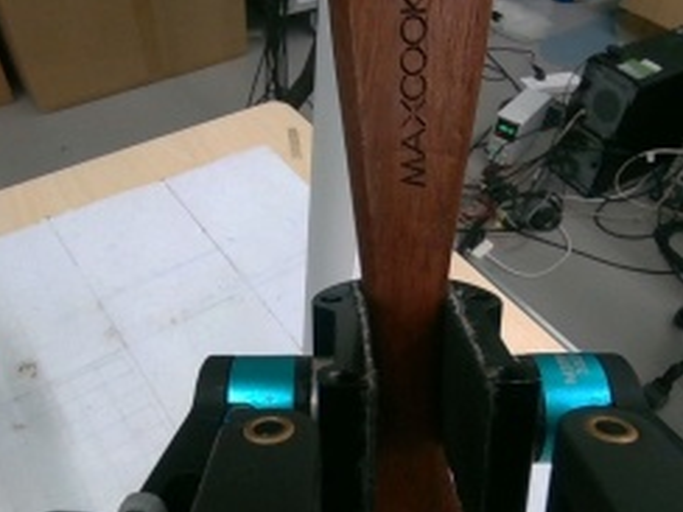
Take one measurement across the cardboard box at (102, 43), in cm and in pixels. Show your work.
Actual span ≈ 76.5 cm
Edges: (6, 43), (244, 43)
Apparent span = 244 − 6 = 238 px
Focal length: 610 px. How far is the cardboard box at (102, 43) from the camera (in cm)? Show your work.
Depth = focal length × actual span ÷ apparent span = 610 × 76.5 ÷ 238 = 196.1 cm
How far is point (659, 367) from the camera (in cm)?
138.0
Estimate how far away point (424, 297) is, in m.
0.090
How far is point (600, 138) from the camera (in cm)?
160.9
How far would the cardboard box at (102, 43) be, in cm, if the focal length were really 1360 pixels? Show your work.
Depth = focal length × actual span ÷ apparent span = 1360 × 76.5 ÷ 238 = 437.1 cm
